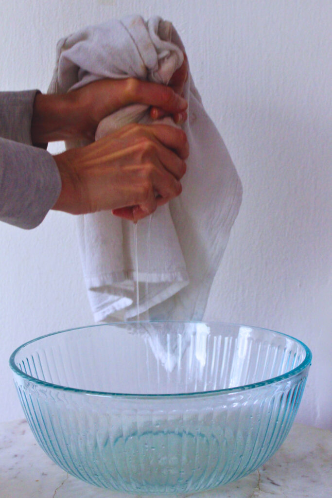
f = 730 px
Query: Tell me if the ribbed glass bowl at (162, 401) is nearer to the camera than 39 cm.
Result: No
